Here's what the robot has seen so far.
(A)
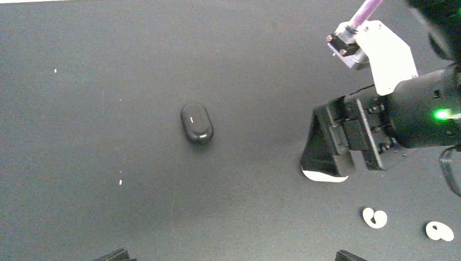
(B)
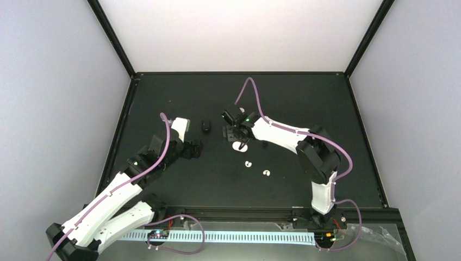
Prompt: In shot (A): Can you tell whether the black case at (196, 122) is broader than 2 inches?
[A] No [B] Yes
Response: A

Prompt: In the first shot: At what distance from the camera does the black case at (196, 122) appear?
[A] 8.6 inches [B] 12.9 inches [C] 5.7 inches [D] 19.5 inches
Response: B

